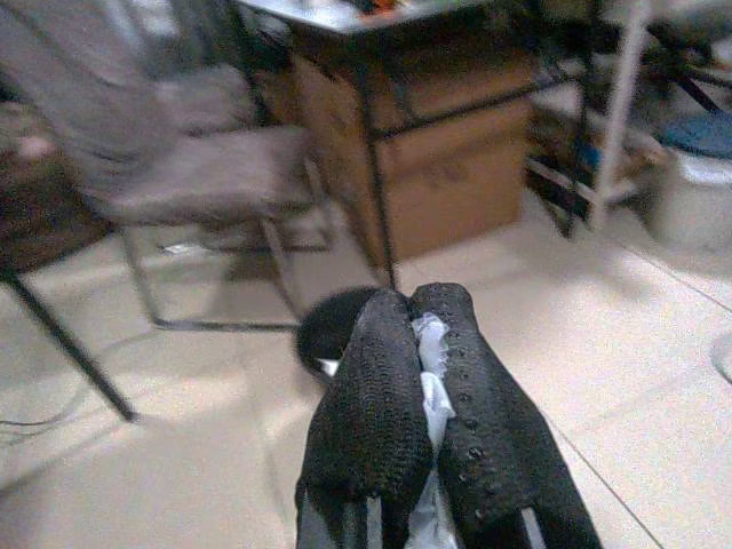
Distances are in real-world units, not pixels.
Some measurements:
Input: How far are the point at (384, 285) and the point at (70, 420) from each other?
Output: 84.3 cm
Input: How far are the point at (70, 140) and the point at (424, 508) from each other?
Output: 116.3 cm
Input: How far are the point at (102, 189) and the point at (121, 404) from each other?
Output: 48.3 cm
